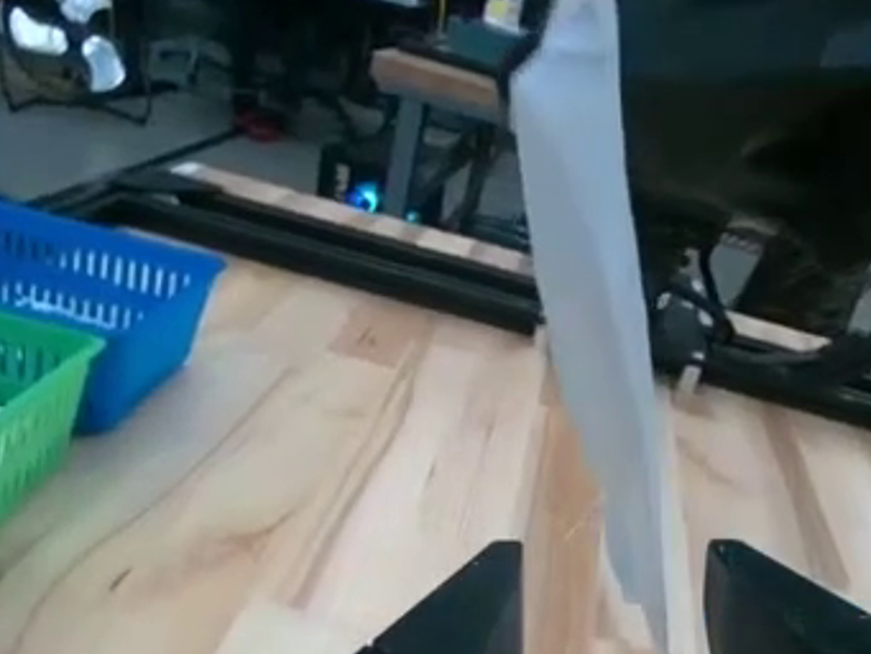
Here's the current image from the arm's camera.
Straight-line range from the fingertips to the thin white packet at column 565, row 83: 6.1 centimetres.
